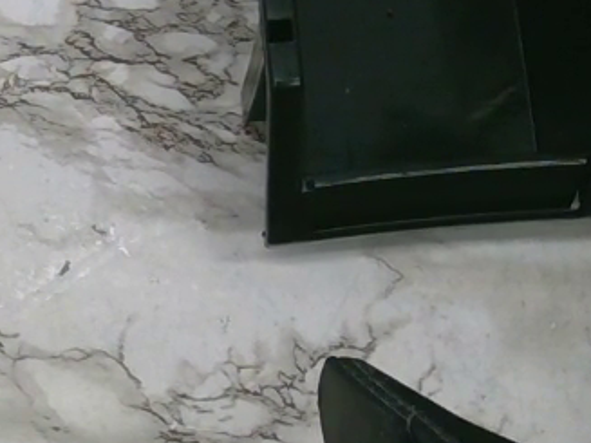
Roughly how far is point x=235, y=6 from point x=85, y=114 in the actual scene? Answer in centimeters. Reply in plain English.

About 7.4 cm, straight-line.

Roughly how far is point x=432, y=143 from point x=84, y=205 in the actual scene? Answer in centimeters. Reply in plain English.

About 13.6 cm, straight-line.

Roughly how far is point x=234, y=181 from point x=452, y=346 in the actual scene? Answer in centimeters. Reply in plain English.

About 10.3 cm, straight-line.

